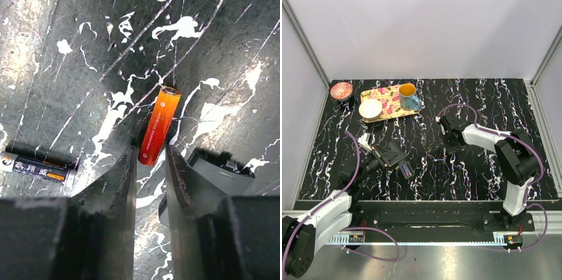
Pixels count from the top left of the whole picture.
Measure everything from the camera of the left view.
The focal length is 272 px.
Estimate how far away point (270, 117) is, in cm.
14.3
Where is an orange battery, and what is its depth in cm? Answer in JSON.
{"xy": [158, 122], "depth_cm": 13.3}
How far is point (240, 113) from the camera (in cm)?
14.1
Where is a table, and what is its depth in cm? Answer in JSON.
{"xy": [265, 31], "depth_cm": 12.2}
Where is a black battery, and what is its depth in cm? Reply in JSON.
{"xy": [38, 169], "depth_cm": 14.7}
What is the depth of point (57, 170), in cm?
15.0
